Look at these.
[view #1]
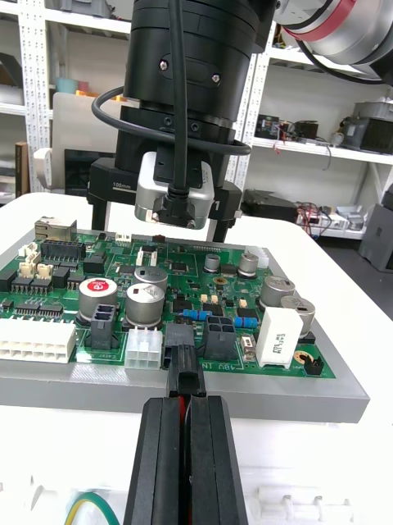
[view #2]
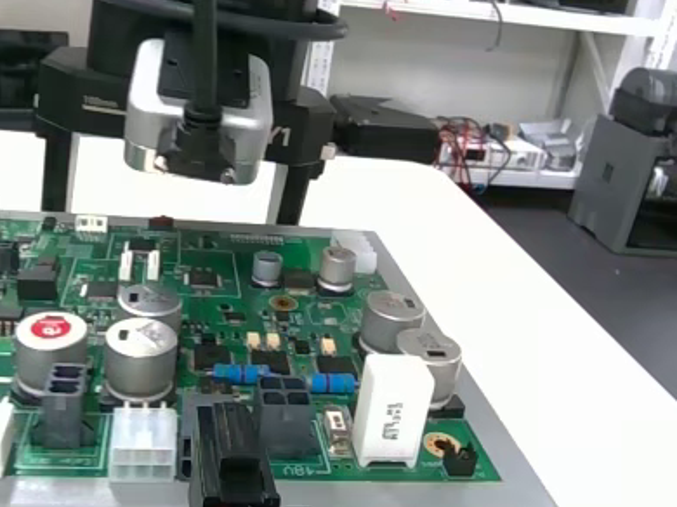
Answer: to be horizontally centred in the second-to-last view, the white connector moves right.
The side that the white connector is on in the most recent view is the left.
